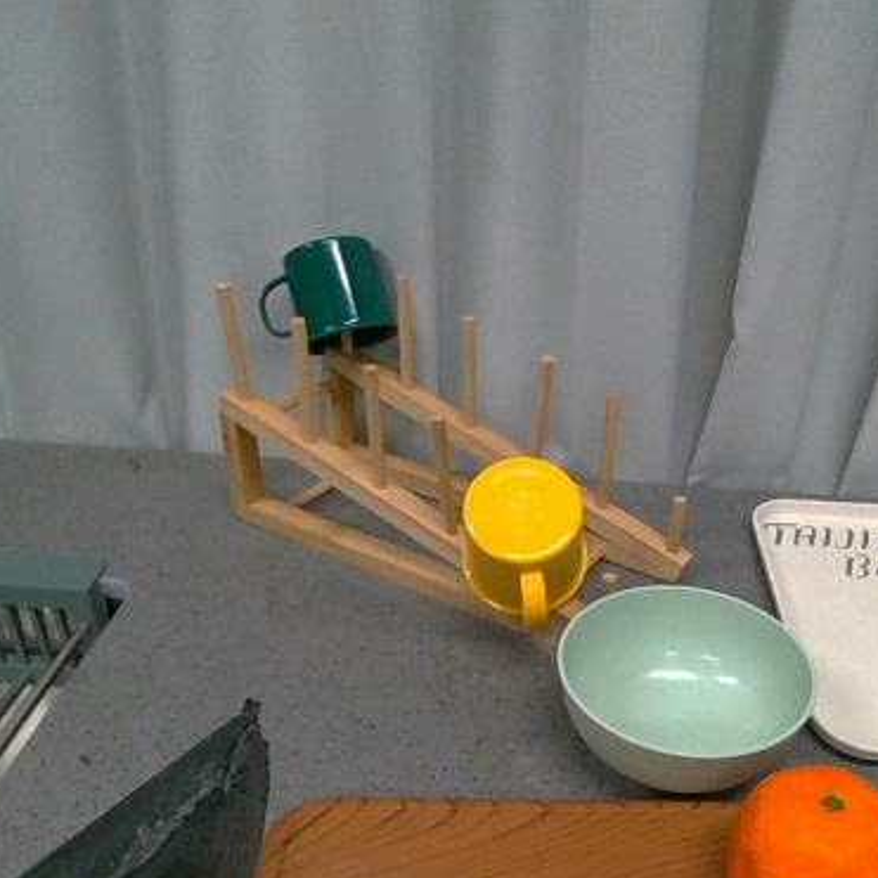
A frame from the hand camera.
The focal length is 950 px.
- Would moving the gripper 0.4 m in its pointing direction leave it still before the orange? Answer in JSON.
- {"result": false}
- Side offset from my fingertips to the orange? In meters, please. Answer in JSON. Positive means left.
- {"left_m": -0.090}
